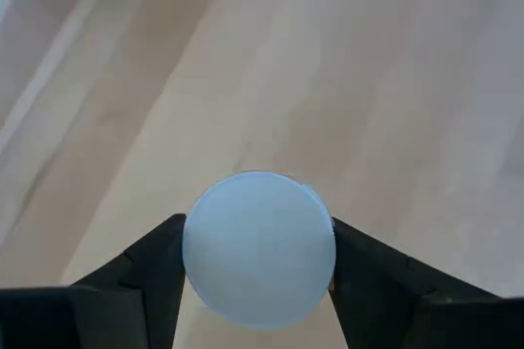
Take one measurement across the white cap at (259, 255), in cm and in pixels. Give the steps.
Real size ≈ 4.4 cm
Edge pixels: (259, 172), (259, 328)
Size in pixels = 328 − 172 = 156 px
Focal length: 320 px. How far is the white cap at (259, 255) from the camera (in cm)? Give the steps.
Distance from the camera = focal length × real size ÷ size in pixels = 320 × 4.4 ÷ 156 = 9.0 cm
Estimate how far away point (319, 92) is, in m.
0.226
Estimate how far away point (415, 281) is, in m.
0.062
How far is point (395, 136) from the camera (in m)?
0.220
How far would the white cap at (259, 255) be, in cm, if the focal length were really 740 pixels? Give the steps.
Distance from the camera = focal length × real size ÷ size in pixels = 740 × 4.4 ÷ 156 = 20.9 cm
